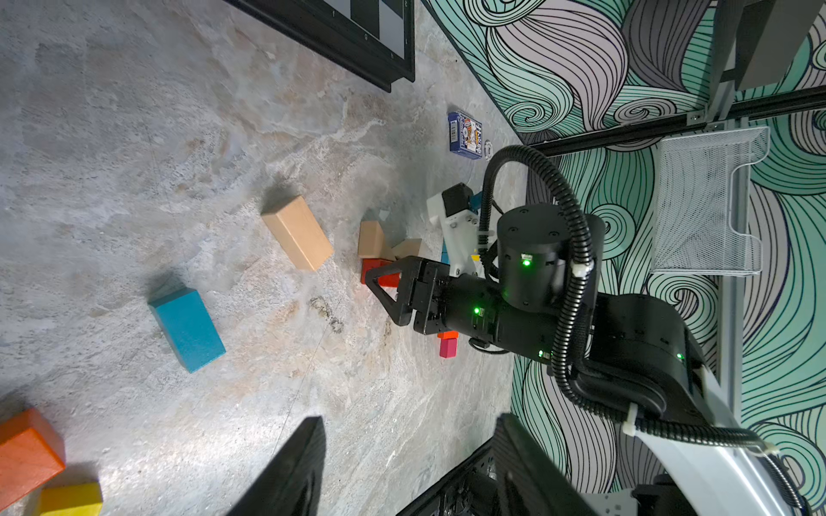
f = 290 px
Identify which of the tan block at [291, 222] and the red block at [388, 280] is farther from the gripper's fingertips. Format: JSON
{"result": "red block"}

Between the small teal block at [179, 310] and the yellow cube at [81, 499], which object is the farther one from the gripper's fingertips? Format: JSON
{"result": "yellow cube"}

